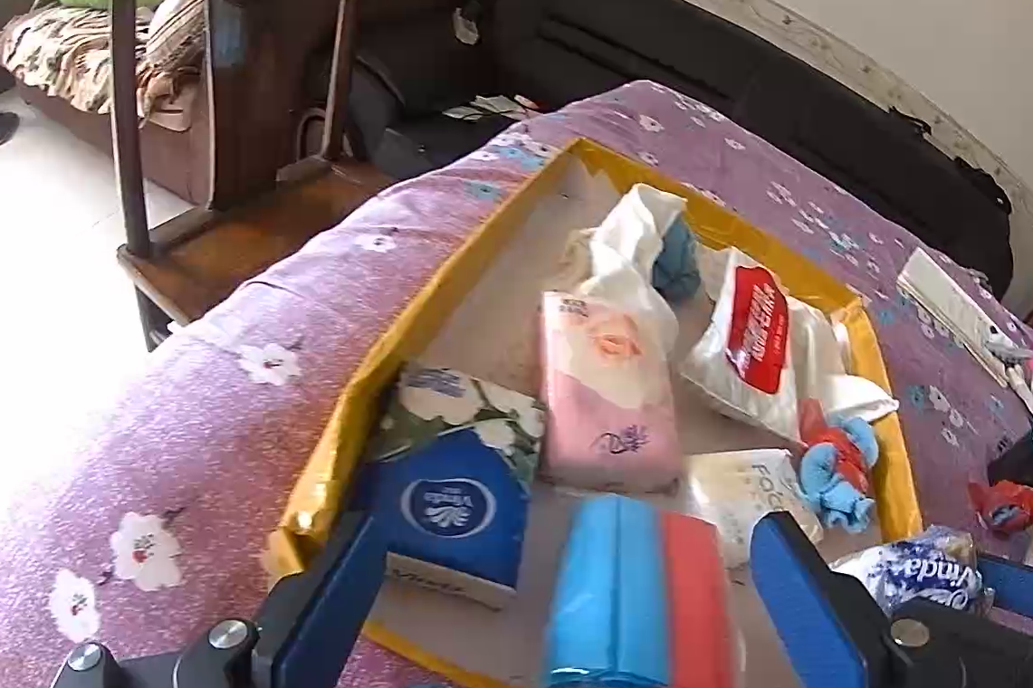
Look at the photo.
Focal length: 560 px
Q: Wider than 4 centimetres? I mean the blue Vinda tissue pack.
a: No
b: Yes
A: b
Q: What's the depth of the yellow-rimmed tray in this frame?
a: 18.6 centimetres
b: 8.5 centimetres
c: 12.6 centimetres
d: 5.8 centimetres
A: c
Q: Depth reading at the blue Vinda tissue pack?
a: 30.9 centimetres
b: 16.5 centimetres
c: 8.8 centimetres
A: b
